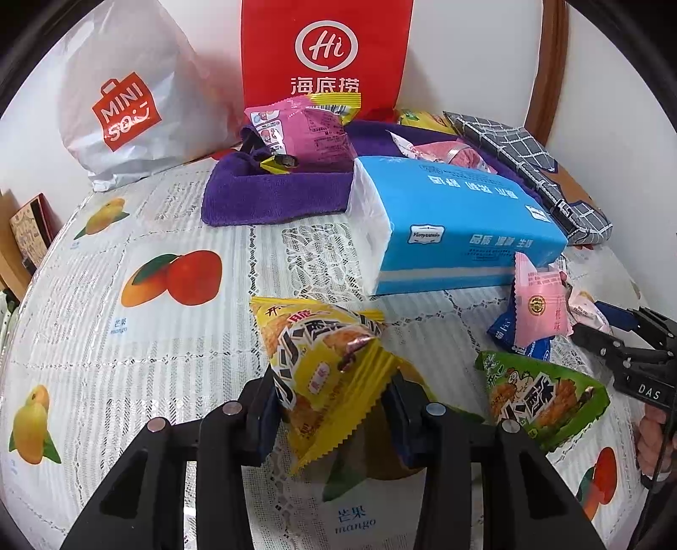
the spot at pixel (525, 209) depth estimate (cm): 14
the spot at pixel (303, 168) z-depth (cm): 21
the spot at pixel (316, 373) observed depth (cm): 8
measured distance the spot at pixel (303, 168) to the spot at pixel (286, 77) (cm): 20
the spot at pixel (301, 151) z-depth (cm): 19
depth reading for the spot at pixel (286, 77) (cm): 26
